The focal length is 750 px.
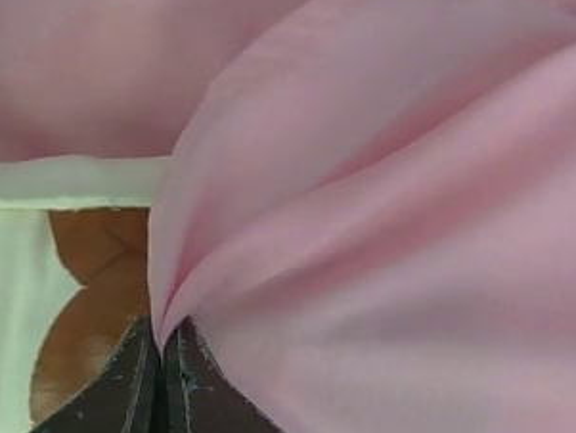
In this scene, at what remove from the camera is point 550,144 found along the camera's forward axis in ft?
0.65

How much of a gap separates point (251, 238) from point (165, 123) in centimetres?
6.8

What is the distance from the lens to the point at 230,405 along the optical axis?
0.314 feet

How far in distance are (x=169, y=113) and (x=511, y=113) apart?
95 millimetres

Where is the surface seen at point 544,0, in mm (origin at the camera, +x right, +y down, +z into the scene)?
(72, -61, 224)

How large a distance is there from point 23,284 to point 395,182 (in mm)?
92

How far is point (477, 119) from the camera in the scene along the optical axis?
19.3cm

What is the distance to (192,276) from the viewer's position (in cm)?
16.0

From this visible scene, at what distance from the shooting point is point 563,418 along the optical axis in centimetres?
19.2

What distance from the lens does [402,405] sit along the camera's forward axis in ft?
0.60

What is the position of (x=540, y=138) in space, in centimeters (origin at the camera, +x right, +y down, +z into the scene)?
(6.2, -1.9, 19.7)

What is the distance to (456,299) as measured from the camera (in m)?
0.19

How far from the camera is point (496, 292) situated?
19.1 centimetres

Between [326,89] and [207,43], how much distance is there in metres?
0.05

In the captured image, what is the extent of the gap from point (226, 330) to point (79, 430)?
86mm

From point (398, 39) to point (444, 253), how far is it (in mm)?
62

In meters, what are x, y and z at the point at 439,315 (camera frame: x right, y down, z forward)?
(0.036, 0.024, 0.186)

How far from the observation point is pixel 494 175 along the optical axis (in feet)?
0.64
